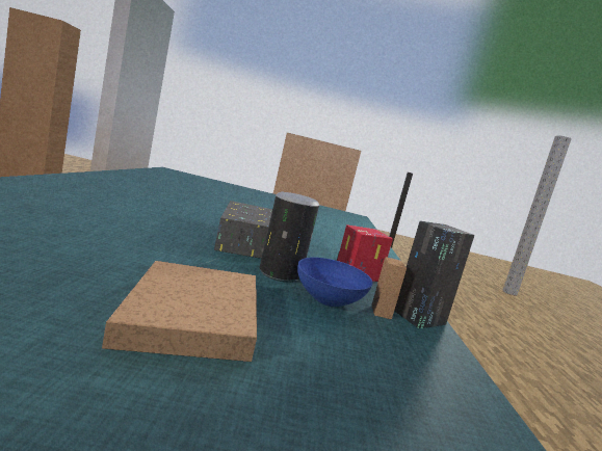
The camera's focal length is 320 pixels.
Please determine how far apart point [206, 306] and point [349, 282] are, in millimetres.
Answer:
226mm
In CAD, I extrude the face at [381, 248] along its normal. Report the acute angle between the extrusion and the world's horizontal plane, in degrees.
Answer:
0°
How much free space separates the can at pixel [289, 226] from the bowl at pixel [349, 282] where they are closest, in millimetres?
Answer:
6mm
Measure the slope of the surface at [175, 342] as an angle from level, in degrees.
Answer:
90°
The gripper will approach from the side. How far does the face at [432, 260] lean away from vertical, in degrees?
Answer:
0°
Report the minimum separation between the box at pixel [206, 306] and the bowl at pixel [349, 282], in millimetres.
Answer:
56mm
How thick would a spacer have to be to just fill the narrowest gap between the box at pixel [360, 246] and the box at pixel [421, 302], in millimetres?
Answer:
90mm
